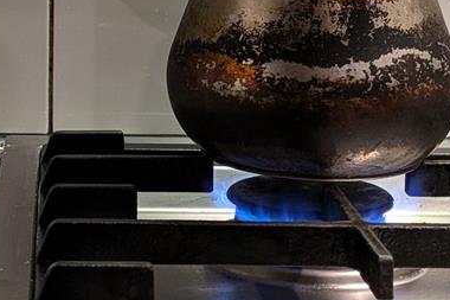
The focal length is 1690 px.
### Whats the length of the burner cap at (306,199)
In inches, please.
2.6 in

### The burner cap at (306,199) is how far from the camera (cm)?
65.8 cm

